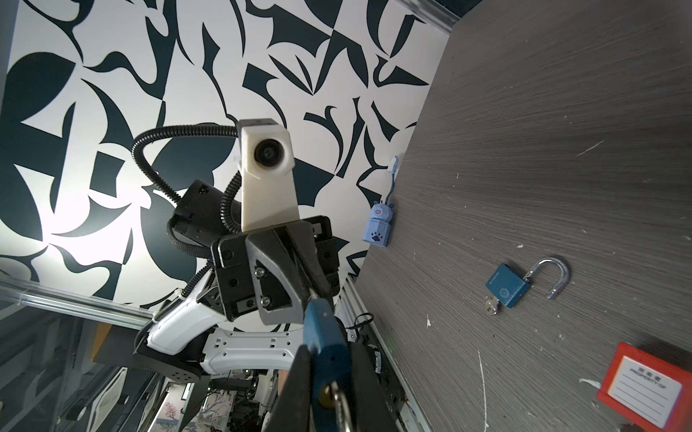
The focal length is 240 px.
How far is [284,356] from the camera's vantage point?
0.431 meters

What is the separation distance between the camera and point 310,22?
24.87 inches

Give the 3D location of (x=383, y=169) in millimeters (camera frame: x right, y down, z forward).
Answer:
(161, -143, 744)

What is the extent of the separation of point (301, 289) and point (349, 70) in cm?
68.8

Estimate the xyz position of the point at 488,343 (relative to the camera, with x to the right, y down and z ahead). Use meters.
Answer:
(0.193, 0.142, 0.295)

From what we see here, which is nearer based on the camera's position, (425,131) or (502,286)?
(502,286)

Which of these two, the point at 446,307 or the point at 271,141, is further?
the point at 446,307

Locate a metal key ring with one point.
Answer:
(343, 406)

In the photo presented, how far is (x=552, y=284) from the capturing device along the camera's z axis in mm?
252

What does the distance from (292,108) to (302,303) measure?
24.96 inches

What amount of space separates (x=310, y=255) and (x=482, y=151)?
1.249ft

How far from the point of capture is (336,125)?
2.280 ft

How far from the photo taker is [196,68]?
23.79 inches

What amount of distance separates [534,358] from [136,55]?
0.899 m

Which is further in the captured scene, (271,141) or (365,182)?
(365,182)

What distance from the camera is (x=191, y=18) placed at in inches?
22.96

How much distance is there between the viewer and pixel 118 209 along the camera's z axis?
634 millimetres

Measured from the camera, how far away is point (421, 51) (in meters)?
0.693
